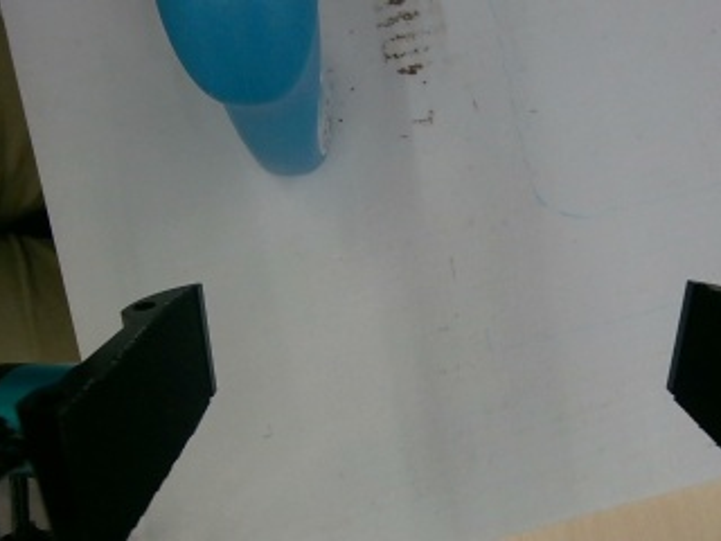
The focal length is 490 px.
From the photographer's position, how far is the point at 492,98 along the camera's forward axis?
31.5 cm

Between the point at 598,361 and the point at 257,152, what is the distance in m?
0.25

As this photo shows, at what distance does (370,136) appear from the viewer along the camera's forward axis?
12.30 inches

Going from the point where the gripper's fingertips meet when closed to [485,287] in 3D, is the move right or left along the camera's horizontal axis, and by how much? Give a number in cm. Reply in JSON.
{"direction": "right", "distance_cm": 6.6}

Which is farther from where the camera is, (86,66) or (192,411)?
(86,66)

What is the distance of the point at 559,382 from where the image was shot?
312 mm

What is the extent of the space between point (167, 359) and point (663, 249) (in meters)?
0.33

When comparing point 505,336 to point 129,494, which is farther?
point 505,336

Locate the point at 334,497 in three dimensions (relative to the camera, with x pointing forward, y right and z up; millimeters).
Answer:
(307, -16, -142)

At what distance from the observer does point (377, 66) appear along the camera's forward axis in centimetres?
31.3

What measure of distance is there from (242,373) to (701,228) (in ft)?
1.04

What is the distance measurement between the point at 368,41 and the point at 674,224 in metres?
0.24

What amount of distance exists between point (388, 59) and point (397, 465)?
25.9 cm

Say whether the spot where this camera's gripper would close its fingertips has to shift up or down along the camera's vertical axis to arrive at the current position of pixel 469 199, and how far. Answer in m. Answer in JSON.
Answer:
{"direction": "up", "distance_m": 0.052}

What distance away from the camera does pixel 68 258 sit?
307 millimetres

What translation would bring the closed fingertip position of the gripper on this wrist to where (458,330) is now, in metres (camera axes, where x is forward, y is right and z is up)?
(0.200, 0.048, -0.032)

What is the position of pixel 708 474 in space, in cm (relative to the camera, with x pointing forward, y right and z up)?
(31.1, 23.2, -13.6)

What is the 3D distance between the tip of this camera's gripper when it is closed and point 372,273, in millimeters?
200

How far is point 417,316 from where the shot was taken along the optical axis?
1.021 ft

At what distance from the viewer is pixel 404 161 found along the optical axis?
31.3 centimetres

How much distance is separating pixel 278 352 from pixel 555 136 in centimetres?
22.7

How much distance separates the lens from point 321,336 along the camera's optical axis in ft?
1.02

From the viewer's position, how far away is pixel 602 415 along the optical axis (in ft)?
1.02

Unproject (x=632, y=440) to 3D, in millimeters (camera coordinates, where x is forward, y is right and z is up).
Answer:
(311, 179, -112)

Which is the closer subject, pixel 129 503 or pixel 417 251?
pixel 129 503
